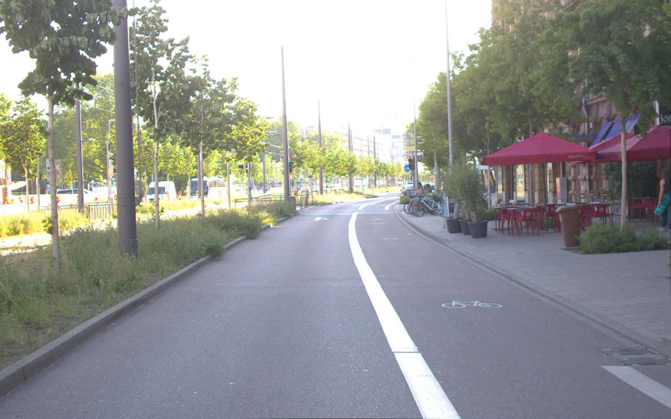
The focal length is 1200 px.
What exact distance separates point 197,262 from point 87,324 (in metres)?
10.9

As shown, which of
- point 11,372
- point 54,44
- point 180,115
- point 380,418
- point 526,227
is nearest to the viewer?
point 380,418

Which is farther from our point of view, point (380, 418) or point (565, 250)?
point (565, 250)

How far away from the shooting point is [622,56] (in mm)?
23846

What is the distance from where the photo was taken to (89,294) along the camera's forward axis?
50.5 ft

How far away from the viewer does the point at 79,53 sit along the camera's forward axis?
15606 mm

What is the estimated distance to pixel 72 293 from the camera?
16237mm

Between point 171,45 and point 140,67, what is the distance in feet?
2.77

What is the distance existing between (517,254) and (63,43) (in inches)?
556

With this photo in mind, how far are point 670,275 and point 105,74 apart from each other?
31.3 feet

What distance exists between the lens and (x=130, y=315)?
1398 cm

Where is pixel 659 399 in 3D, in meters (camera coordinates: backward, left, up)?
(-9.22, -2.51, -1.49)

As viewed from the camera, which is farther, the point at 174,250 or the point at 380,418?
the point at 174,250

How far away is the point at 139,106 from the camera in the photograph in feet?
71.2

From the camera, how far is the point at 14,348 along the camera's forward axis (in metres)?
11.2

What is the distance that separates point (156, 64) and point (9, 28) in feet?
32.9

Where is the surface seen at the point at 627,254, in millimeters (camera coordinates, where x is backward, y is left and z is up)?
(-24150, -5938, -988)

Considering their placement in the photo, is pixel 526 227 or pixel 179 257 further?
pixel 526 227

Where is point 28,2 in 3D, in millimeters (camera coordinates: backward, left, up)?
(-15463, 3935, 2608)

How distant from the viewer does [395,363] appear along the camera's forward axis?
11.1 meters

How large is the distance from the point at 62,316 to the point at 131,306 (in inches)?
48.8

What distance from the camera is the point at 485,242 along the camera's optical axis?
3207 cm

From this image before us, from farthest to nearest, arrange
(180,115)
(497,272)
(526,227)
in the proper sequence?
1. (526,227)
2. (180,115)
3. (497,272)
